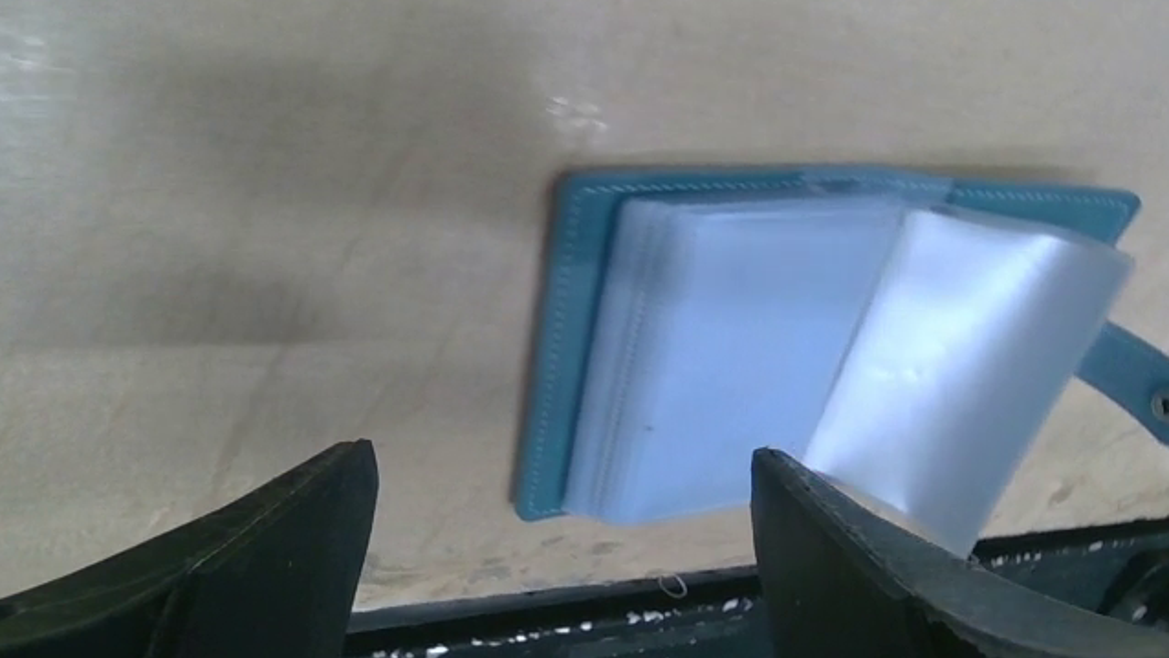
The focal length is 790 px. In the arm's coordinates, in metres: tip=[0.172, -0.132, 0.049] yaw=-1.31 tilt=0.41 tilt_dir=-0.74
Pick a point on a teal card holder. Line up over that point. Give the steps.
Teal card holder: at (1142, 380)
Spot straight below the gripper: (500, 332)
Offset right in the picture ≈ 0.183 m
Offset up in the picture ≈ -0.037 m
Picture right, in the arm's axes = (cos(yaw), sin(yaw)) = (cos(-1.31), sin(-1.31)) = (0.258, -0.966)
Picture up, in the arm's axes = (-sin(yaw), cos(yaw)) = (0.966, 0.258)
Move = offset right * picture right + offset up * picture up = 0.183 * (0.258, -0.966) + (-0.037) * (0.966, 0.258) = (0.011, -0.186) m
Goal = tip + move = (0.172, -0.132) + (0.011, -0.186) = (0.183, -0.318) m
Distance to move = sqrt(0.011^2 + (-0.186)^2) = 0.186 m
Lined up before the move (within 0.02 m)? 0.186 >= 0.02, so no
